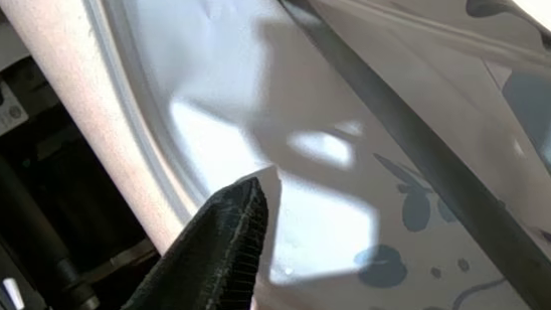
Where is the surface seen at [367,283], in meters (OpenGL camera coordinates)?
(0.028, -0.039, -0.194)

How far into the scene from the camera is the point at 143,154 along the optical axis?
222 millimetres

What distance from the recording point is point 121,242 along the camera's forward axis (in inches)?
32.82

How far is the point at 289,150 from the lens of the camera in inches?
7.68

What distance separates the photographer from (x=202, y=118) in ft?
0.66

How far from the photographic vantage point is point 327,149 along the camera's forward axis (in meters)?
0.19

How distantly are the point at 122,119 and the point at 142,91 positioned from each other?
0.02 metres

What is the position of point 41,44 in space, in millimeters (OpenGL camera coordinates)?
(-73, 34, -232)

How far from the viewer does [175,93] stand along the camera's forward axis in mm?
203

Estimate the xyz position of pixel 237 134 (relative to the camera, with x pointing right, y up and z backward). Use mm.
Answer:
(-10, 6, -199)

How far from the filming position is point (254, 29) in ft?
0.63

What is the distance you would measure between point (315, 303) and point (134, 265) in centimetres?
65.1

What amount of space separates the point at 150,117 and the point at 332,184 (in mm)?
60

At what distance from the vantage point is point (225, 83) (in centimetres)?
19.7

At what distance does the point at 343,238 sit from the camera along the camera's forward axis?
19.5cm
